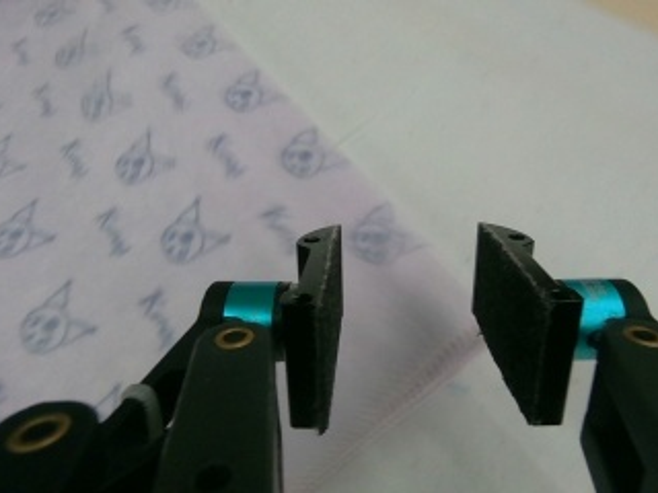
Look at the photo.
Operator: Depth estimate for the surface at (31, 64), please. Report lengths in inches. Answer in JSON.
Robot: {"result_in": 11.5}
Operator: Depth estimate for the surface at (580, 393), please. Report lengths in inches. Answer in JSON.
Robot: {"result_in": 5.7}
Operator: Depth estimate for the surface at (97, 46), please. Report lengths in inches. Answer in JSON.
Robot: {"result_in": 11.5}
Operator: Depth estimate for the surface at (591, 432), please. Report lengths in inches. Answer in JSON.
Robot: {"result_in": 2.7}
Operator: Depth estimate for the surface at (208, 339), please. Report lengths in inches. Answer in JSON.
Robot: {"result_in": 2.7}
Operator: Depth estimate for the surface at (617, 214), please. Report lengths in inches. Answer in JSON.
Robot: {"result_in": 7.1}
